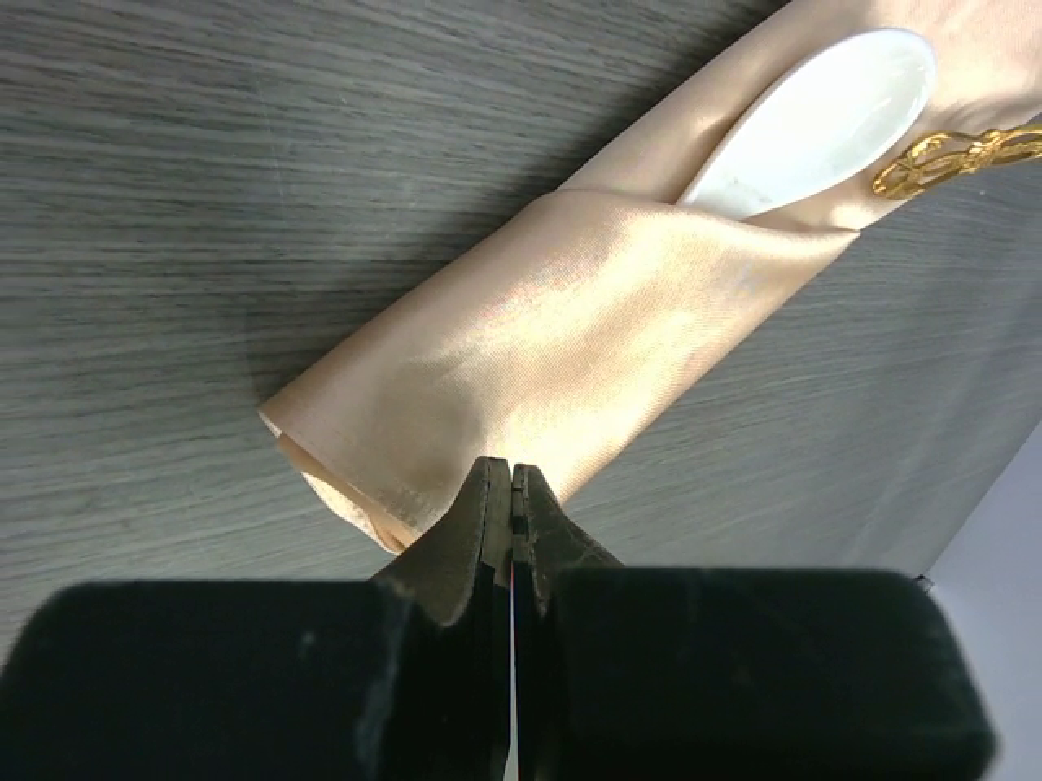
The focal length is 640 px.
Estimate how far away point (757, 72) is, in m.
0.152
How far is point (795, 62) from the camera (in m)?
0.153
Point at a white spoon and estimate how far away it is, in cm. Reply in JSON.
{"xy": [831, 117], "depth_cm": 16.2}
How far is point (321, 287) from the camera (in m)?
0.133
